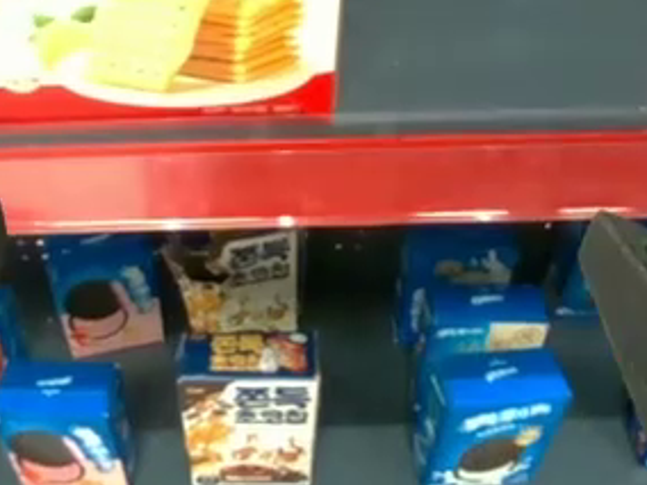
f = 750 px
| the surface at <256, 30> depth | 11.7 in |
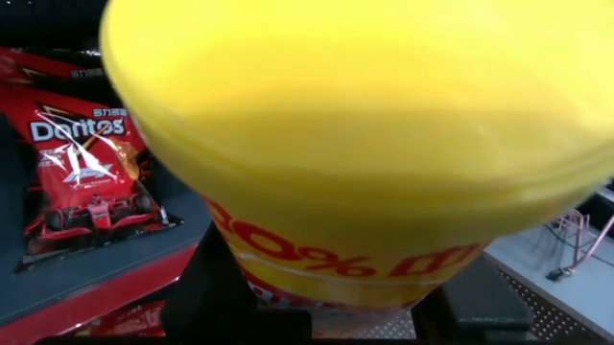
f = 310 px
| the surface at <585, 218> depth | 74.6 in |
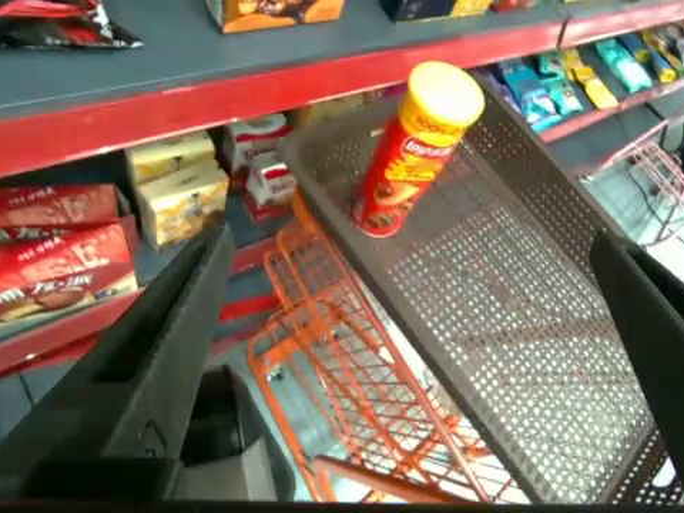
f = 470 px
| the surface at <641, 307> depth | 3.7 in |
